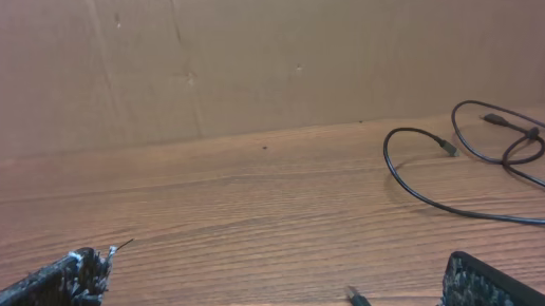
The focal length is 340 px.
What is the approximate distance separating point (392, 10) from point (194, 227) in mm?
446

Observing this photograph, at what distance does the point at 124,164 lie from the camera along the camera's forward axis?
1.959ft

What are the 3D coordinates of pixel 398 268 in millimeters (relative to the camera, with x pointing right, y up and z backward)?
(118, -108, -320)

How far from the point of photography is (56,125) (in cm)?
65.9

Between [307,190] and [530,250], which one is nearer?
[530,250]

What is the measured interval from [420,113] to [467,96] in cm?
8.3

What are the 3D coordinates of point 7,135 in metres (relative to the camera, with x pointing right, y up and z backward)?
(-0.517, 0.034, -0.673)

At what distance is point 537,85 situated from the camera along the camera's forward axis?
58.1cm

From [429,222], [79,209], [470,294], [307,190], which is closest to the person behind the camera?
[470,294]

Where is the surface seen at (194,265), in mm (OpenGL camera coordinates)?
(-80, -116, -359)

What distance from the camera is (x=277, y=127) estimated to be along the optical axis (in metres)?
0.639

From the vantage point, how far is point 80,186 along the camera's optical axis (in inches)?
21.54

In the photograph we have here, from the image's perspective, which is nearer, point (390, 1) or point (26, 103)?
point (390, 1)

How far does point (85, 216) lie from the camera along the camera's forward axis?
0.468 meters

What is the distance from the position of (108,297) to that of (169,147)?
336 millimetres

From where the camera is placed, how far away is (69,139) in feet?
2.204

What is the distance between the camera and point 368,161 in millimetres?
495

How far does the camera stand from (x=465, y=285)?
0.277 feet

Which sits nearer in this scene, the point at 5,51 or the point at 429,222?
the point at 429,222

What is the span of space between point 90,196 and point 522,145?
63.2 centimetres

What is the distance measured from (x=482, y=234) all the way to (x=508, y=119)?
0.311 meters

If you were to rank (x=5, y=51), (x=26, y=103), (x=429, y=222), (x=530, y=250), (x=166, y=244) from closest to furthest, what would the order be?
1. (x=530, y=250)
2. (x=429, y=222)
3. (x=166, y=244)
4. (x=5, y=51)
5. (x=26, y=103)

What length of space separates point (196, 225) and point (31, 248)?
20.3 centimetres
